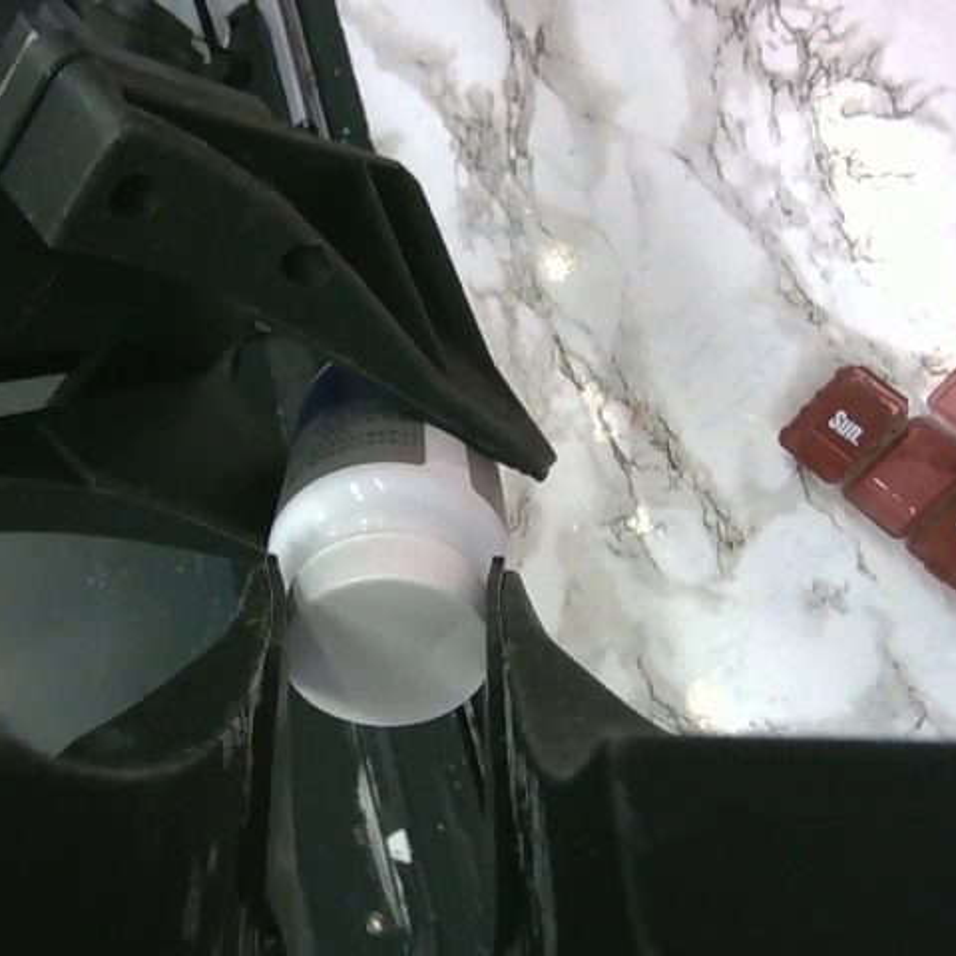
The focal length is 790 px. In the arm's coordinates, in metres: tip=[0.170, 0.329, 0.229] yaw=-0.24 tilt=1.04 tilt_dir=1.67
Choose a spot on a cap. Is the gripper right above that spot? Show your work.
Cap: at (387, 642)
Spot straight below the gripper: (403, 585)
Error right in the picture ≈ 0.002 m
Error up in the picture ≈ -0.010 m
Picture right, in the arm's axes = (cos(yaw), sin(yaw)) = (cos(-0.24), sin(-0.24)) = (0.971, -0.238)
Picture up, in the arm's axes = (-sin(yaw), cos(yaw)) = (0.238, 0.971)
Move = error right × picture right + error up × picture up = 0.002 × (0.971, -0.238) + (-0.010) × (0.238, 0.971) = (0.000, -0.010) m
Target = tip + move = (0.170, 0.329) + (0.000, -0.010) = (0.170, 0.319) m
Length of the move = √(0.000² + (-0.010)²) = 0.010 m
Lined up (within 0.02 m)? 0.010 < 0.02, so yes
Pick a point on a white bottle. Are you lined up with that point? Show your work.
White bottle: at (387, 532)
Spot straight below the gripper: (403, 585)
Error right in the picture ≈ 0.002 m
Error up in the picture ≈ 0.010 m
Picture right, in the arm's axes = (cos(yaw), sin(yaw)) = (cos(-0.24), sin(-0.24)) = (0.971, -0.238)
Picture up, in the arm's axes = (-sin(yaw), cos(yaw)) = (0.238, 0.971)
Move = error right × picture right + error up × picture up = 0.002 × (0.971, -0.238) + 0.010 × (0.238, 0.971) = (0.004, 0.009) m
Target = tip + move = (0.170, 0.329) + (0.004, 0.009) = (0.174, 0.338) m
Length of the move = √(0.004² + 0.009²) = 0.010 m
Lined up (within 0.02 m)? 0.010 < 0.02, so yes
